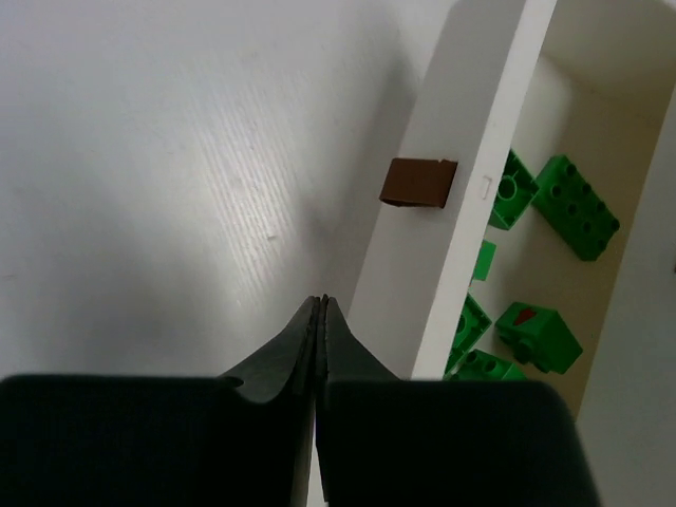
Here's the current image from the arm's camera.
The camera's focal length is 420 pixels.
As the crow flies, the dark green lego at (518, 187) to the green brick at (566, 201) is 4.6 centimetres.
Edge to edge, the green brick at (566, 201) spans 3.3 centimetres.
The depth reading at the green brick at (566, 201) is 24.3 centimetres.
